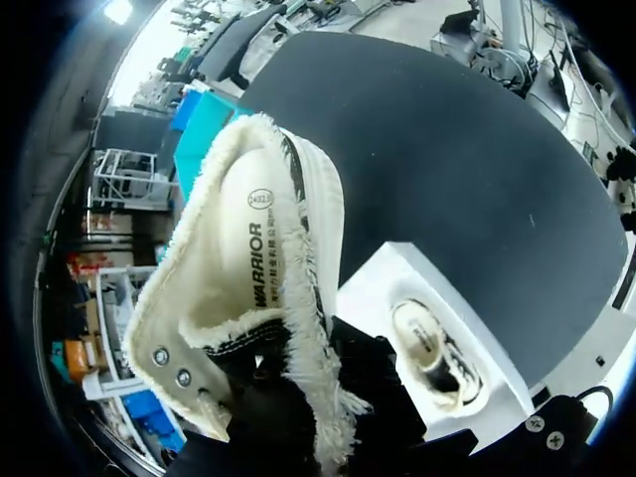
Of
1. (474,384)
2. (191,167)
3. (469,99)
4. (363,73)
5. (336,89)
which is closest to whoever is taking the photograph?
(474,384)

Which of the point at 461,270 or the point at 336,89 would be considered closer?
the point at 461,270

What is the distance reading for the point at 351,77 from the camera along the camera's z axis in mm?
372

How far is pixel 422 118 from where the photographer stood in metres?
0.30

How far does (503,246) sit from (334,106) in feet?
1.42

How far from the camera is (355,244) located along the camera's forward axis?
0.38 m

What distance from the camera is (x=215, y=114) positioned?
1.963 ft

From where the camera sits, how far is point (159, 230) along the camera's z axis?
2.85 m

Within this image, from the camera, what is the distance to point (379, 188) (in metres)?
0.35

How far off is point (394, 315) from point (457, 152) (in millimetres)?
285

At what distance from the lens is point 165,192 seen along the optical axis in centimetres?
287.7

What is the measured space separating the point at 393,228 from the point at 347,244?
0.09 metres

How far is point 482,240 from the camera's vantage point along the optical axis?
0.26m

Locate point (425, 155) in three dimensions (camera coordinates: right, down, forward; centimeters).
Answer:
(17.2, -15.0, 30.2)

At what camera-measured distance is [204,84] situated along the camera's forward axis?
1.01 metres

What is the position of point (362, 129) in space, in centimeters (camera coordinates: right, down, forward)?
(7.6, -22.6, 36.5)

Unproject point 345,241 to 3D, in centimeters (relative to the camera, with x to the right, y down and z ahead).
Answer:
(4.0, -0.5, 38.9)

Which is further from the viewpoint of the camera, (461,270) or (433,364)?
(461,270)

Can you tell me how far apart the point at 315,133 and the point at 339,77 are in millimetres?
170

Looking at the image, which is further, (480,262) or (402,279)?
(480,262)

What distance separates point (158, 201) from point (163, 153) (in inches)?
96.62

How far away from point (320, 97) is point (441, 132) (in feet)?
0.98

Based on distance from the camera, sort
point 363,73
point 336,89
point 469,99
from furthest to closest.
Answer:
point 336,89 > point 363,73 > point 469,99
